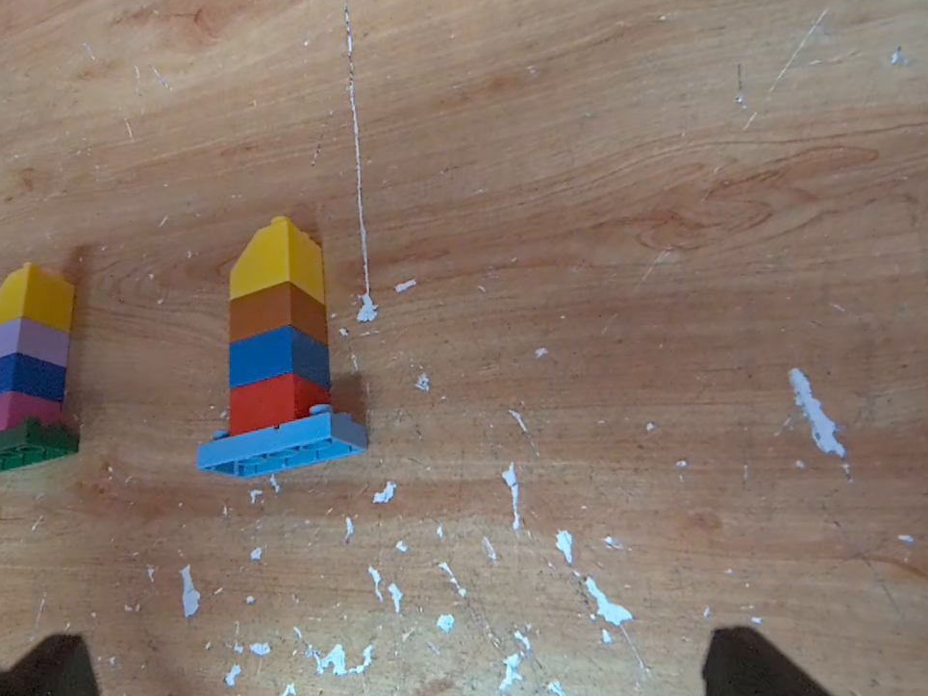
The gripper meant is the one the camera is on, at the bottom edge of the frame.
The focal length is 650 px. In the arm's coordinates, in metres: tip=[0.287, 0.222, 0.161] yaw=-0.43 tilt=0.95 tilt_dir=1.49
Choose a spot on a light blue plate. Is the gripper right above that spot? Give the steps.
Light blue plate: at (285, 445)
Spot straight below the gripper: (588, 631)
Gap right in the picture ≈ -0.104 m
Gap up in the picture ≈ 0.060 m
Picture right, in the arm's axes = (cos(yaw), sin(yaw)) = (cos(-0.43), sin(-0.43)) = (0.909, -0.417)
Picture up, in the arm's axes = (-sin(yaw), cos(yaw)) = (0.417, 0.909)
Move = gap right · picture right + gap up · picture up = -0.104 · (0.909, -0.417) + 0.060 · (0.417, 0.909) = (-0.070, 0.098) m
New position = tip + move = (0.287, 0.222) + (-0.070, 0.098) = (0.217, 0.320) m
Length of the move = √((-0.070)² + 0.098²) = 0.120 m
Lined up (within 0.02 m)? 0.120 ≥ 0.02, so no
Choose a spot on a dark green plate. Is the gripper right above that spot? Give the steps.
Dark green plate: at (12, 449)
Spot straight below the gripper: (588, 631)
Gap right in the picture ≈ -0.275 m
Gap up in the picture ≈ 0.071 m
Picture right, in the arm's axes = (cos(yaw), sin(yaw)) = (cos(-0.43), sin(-0.43)) = (0.909, -0.417)
Picture up, in the arm's axes = (-sin(yaw), cos(yaw)) = (0.417, 0.909)
Move = gap right · picture right + gap up · picture up = -0.275 · (0.909, -0.417) + 0.071 · (0.417, 0.909) = (-0.220, 0.179) m
New position = tip + move = (0.287, 0.222) + (-0.220, 0.179) = (0.067, 0.401) m
Length of the move = √((-0.220)² + 0.179²) = 0.284 m
Lined up (within 0.02 m)? 0.284 ≥ 0.02, so no
